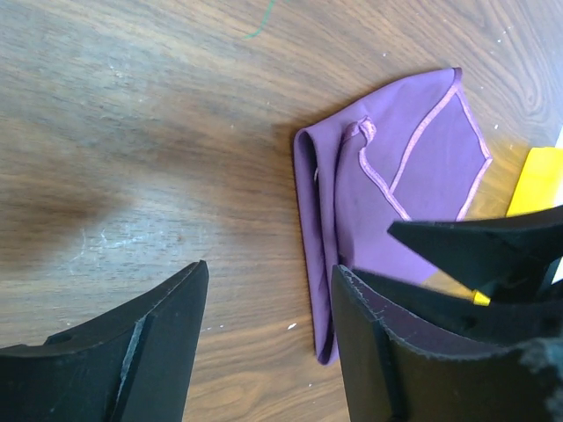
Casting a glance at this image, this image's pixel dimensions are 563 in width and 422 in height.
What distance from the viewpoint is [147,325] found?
0.083 m

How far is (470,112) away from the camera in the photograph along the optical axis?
395mm

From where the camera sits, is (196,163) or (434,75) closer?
(196,163)

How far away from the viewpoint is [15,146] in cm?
13.8

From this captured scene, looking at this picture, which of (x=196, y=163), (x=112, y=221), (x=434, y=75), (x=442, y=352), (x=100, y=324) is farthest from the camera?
(x=434, y=75)

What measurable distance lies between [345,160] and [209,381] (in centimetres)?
19.1

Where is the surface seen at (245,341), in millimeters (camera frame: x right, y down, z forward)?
(-31, 96, 258)

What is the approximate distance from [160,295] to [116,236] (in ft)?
0.291

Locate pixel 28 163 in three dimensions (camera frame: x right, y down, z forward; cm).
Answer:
(-10.8, -2.1, 14.2)

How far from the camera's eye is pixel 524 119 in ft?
1.713

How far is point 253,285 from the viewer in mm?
247

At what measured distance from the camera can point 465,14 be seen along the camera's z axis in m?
0.331

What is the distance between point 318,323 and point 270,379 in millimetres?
62

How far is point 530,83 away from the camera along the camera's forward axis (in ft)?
1.628

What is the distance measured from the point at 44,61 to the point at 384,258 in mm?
318

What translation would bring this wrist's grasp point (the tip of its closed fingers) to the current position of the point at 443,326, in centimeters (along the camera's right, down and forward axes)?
(7.9, 2.7, 0.6)

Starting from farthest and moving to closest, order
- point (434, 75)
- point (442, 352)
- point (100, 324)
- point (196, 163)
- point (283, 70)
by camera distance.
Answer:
1. point (434, 75)
2. point (283, 70)
3. point (196, 163)
4. point (100, 324)
5. point (442, 352)

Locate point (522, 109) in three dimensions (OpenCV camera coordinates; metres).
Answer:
(0.353, -0.157, 0.508)

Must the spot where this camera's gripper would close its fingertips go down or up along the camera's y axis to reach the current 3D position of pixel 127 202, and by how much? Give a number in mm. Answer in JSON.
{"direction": "up", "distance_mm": 30}

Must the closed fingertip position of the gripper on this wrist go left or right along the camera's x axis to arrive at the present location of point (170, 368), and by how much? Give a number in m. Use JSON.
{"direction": "left", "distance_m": 0.026}

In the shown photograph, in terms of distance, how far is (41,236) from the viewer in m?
0.153

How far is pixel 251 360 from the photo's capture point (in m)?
0.267

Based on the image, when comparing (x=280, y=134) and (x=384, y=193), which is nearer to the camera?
(x=280, y=134)

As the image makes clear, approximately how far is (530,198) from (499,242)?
474mm

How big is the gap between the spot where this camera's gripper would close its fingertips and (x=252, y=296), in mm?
108

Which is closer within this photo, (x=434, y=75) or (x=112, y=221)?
(x=112, y=221)

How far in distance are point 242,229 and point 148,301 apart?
13.0cm
